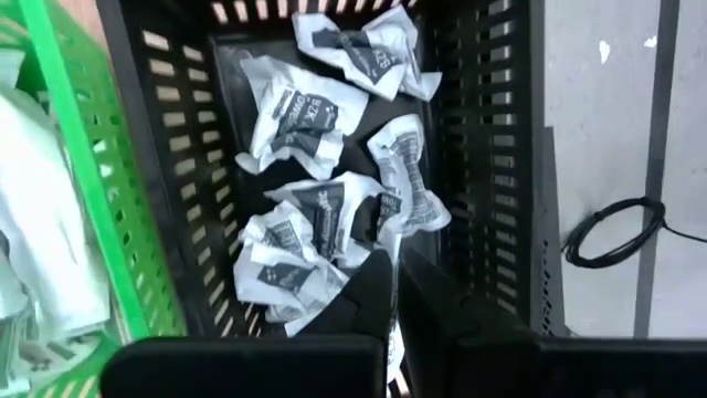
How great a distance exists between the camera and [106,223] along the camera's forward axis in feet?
0.293

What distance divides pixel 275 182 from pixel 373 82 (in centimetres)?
5.5

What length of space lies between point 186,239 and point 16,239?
0.054 meters

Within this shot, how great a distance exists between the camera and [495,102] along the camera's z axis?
0.398 feet

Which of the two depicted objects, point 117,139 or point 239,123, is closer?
point 117,139

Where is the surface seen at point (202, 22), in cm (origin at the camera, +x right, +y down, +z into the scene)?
(-5.1, -5.9, 11.9)

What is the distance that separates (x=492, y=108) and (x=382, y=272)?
7.3 centimetres

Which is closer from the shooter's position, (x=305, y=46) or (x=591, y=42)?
(x=305, y=46)

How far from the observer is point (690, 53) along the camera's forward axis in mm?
1073

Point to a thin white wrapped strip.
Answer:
(394,331)

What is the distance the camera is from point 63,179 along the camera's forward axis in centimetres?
11.0

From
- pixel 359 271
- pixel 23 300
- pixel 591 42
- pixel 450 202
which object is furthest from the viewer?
pixel 591 42

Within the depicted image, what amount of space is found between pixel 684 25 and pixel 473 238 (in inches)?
55.06

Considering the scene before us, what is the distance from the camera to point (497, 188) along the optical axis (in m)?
0.128

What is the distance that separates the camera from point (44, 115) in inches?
4.43

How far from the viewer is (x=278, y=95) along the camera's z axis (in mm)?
127

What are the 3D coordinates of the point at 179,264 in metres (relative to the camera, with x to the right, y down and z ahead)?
(-0.050, 0.018, 0.101)

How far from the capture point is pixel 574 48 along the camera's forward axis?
1.004 meters
